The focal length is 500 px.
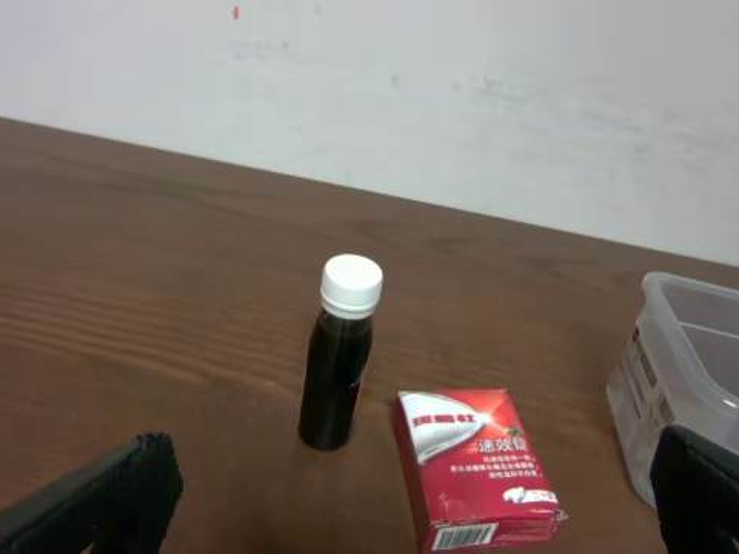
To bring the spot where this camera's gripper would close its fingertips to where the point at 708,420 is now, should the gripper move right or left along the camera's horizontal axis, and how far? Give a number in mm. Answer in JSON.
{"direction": "right", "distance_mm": 162}

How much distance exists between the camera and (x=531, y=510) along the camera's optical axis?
0.780ft

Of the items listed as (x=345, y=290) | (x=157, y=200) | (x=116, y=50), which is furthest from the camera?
(x=116, y=50)

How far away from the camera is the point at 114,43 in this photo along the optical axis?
53.8cm

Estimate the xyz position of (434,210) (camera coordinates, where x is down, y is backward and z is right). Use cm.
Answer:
(-8.0, -59.1, 7.9)

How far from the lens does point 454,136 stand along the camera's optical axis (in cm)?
55.0

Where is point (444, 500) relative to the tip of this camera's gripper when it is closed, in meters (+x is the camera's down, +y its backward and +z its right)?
(0.074, -0.144, 0.031)

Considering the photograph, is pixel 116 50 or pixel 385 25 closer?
pixel 385 25

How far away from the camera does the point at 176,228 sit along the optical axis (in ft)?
1.516

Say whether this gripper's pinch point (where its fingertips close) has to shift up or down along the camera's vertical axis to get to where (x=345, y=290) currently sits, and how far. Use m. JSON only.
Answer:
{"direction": "up", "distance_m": 0.028}

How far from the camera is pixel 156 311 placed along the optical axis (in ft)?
1.212

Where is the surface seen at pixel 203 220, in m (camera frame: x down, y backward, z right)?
(-0.053, -0.482, -0.155)

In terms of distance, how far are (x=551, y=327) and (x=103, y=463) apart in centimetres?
41.1

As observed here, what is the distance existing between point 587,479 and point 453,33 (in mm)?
422

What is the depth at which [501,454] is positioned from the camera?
263 mm

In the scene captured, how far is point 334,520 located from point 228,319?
0.171 meters

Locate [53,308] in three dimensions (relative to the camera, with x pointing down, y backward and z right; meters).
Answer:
(0.022, -0.354, -0.215)

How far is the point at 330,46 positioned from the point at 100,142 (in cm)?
28.3

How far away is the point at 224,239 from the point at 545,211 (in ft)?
1.202

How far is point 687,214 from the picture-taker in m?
0.569

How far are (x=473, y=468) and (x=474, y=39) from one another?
42.0 centimetres

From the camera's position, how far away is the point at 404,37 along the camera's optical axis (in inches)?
19.83

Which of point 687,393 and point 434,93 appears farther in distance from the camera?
point 434,93

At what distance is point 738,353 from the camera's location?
320 millimetres

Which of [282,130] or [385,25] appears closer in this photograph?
[385,25]

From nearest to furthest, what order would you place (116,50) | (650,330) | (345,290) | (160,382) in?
(345,290)
(650,330)
(160,382)
(116,50)

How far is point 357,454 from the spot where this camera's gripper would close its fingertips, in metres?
0.213
